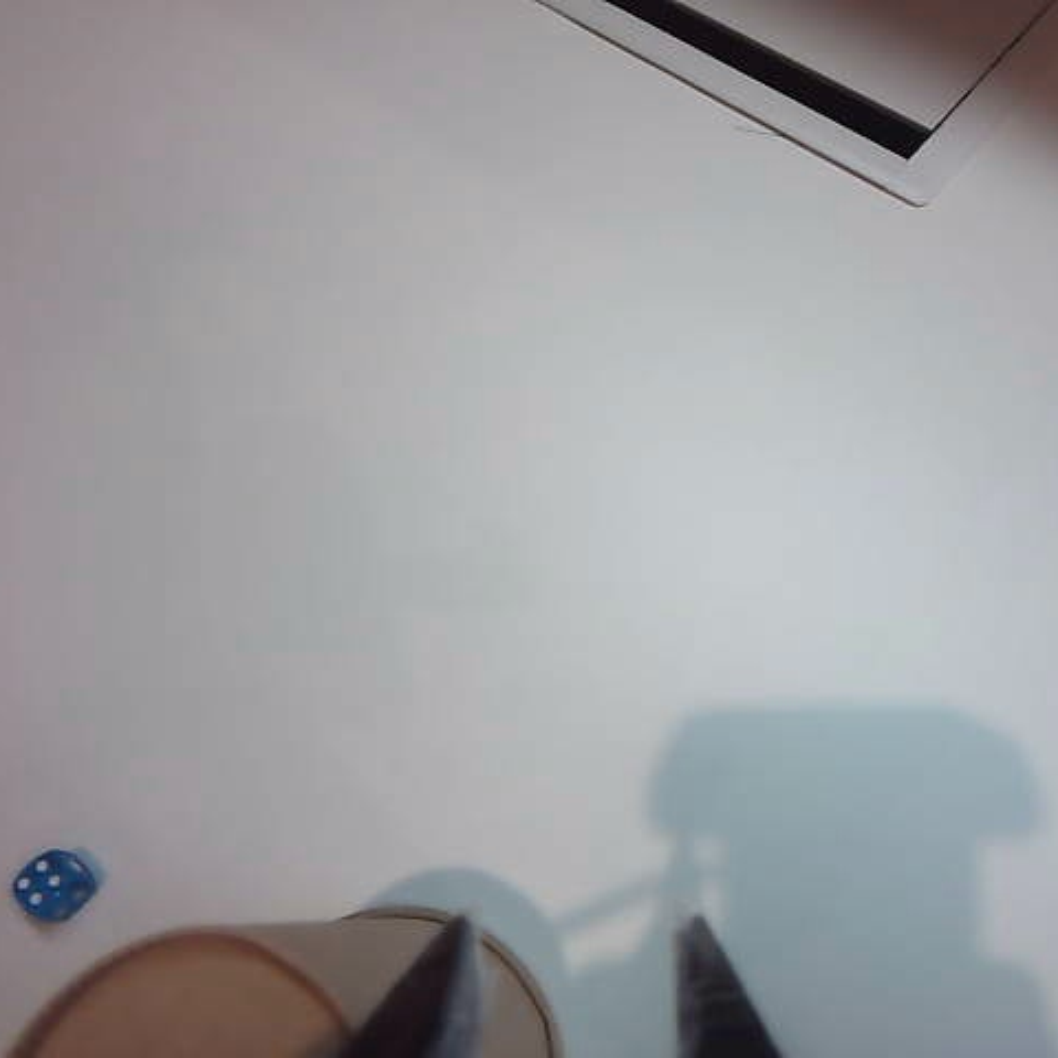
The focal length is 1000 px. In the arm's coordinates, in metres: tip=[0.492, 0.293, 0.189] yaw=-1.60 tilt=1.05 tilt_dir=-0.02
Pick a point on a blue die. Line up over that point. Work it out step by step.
Blue die: pixel (54, 887)
Spot straight below the gripper: (651, 1006)
Offset right in the image ≈ -0.132 m
Offset up in the image ≈ 0.020 m
Image right, in the arm's axes = (cos(yaw), sin(yaw)) = (cos(-1.60), sin(-1.60)) = (-0.029, -1.000)
Image up, in the arm's axes = (-sin(yaw), cos(yaw)) = (1.000, -0.029)
Move = offset right × image right + offset up × image up = -0.132 × (-0.029, -1.000) + 0.020 × (1.000, -0.029) = (0.024, 0.131) m
New position = tip + move = (0.492, 0.293) + (0.024, 0.131) = (0.516, 0.424) m
Length of the move = √(0.024² + 0.131²) = 0.133 m
Lined up already (within 0.02 m)? 0.133 ≥ 0.02, so no
